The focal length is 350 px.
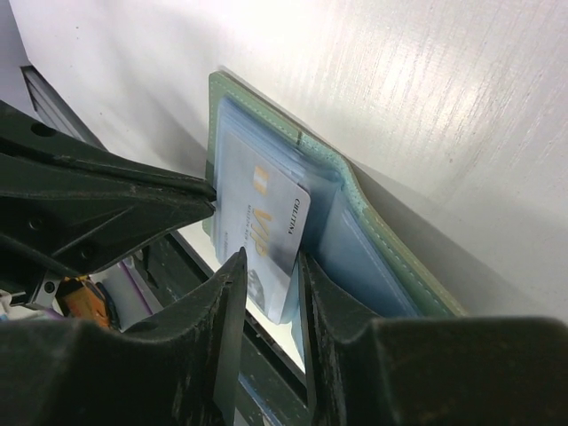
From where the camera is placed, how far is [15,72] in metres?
0.52

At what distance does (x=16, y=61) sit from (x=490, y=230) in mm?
660

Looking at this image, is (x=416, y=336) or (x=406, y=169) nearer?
(x=416, y=336)

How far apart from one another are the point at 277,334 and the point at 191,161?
118 millimetres

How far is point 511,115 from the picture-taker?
0.263ft

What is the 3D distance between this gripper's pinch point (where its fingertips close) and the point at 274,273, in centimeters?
1.3

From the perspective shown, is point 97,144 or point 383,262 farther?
point 97,144

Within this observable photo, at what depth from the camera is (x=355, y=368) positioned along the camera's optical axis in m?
0.04

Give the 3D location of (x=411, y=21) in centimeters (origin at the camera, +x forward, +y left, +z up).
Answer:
(8.9, -3.2, 5.0)

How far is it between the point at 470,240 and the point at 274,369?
0.617ft

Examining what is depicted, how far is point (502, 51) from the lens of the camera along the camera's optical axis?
0.08 m

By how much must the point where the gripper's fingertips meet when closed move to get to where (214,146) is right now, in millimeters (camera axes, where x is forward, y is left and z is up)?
(21, 29, 53)

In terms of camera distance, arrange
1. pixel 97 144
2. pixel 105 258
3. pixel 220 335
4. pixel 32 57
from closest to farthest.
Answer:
pixel 220 335
pixel 105 258
pixel 97 144
pixel 32 57

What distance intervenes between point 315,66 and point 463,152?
56 mm

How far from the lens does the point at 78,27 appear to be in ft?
0.90

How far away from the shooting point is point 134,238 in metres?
0.18

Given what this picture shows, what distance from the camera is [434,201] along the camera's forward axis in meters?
0.10

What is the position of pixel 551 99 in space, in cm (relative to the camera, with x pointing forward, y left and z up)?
(7.4, -5.7, 2.5)

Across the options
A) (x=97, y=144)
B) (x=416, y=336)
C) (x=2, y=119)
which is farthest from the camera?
(x=97, y=144)

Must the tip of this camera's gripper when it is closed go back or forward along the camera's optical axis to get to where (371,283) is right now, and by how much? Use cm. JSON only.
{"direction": "back", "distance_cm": 3.5}

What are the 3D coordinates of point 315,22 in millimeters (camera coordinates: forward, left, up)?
(111, -9, 61)

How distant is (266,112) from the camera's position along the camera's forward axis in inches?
5.42

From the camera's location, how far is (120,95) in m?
0.26

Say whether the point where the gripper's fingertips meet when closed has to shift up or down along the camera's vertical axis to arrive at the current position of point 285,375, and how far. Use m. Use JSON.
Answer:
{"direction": "down", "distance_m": 0.092}

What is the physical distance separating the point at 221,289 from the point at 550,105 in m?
0.09

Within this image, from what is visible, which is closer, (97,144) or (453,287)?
(453,287)

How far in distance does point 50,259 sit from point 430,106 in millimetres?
177
